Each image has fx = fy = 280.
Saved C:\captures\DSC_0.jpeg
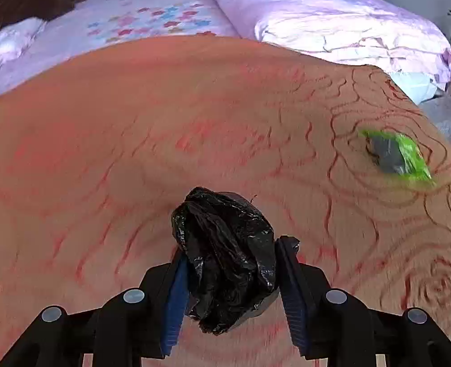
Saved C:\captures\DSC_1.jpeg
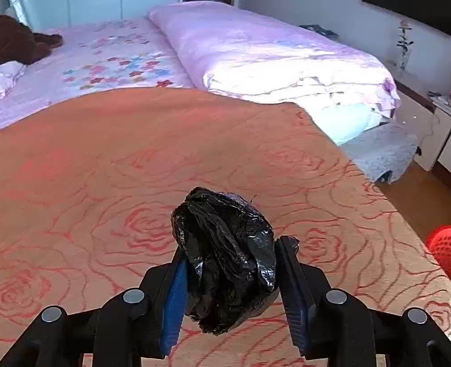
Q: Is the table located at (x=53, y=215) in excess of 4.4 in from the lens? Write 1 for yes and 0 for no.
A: 1
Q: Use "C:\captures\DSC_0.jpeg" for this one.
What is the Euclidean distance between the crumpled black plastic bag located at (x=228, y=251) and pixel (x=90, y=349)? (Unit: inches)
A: It's about 2.3 in.
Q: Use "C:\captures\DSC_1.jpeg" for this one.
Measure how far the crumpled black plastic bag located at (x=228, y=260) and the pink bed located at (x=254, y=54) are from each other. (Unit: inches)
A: It comes to 30.5 in.
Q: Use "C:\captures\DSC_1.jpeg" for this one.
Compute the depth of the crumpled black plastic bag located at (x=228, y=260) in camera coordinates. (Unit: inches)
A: Close to 3.8 in.
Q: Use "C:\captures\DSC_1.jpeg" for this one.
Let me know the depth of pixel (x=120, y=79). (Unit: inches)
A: That's 33.3 in.
